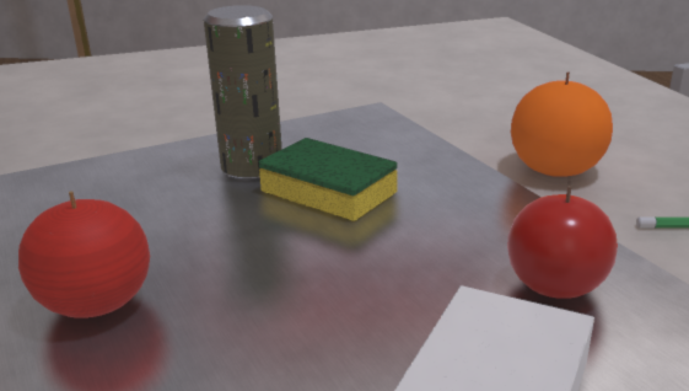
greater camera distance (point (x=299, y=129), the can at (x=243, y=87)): Point (x=299, y=129).
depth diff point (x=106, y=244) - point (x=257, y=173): -8 inches.
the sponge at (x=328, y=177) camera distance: 22 inches.
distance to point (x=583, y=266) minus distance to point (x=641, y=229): -4 inches.
